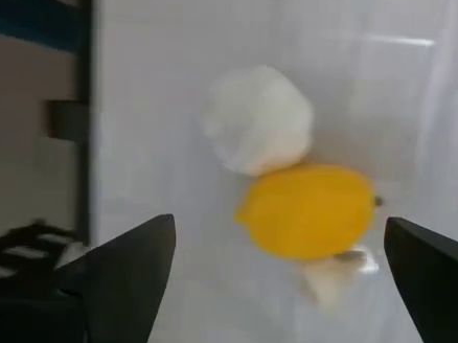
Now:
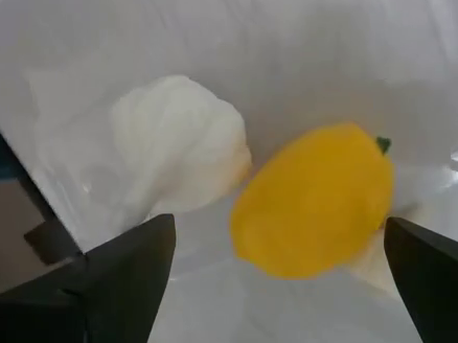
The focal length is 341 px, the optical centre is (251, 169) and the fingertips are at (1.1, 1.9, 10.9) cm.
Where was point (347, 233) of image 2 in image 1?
[321, 244]
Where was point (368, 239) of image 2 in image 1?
[329, 255]
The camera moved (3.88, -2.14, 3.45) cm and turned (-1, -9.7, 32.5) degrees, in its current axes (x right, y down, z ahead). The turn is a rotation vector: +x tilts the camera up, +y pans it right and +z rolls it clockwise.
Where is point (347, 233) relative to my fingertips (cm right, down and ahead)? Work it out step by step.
Same point in image 1: (321, 244)
Lens distortion: small
Corrected for the turn = (321, 244) rotated by (1, 9.7, -32.5) degrees = (411, 174)
Shift in x = 411 - 347 = 64 px
Pixels from centre = 411 - 251 = 160 px
Depth = (focal length * move right - pixels from centre * move ahead) / shift = (341 * 3.88 - 160 * 3.45) / 64 = (1323.08 - 552) / 64 = 771.08 / 64 = 12.0 cm
Right of the camera = (x - centre x) * depth / focal length = (347 - 251) * 12.0 / 341 = 3.4 cm
Down from the camera = (y - centre y) * depth / focal length = (233 - 169) * 12.0 / 341 = 2.3 cm
From the fingertips = (right, down, depth) - fingertips = (3.4, 2.3, 12.0) - (1.1, 1.9, 10.9) = (2.3, 0.4, 1.1) cm
Between the fingers? maybe
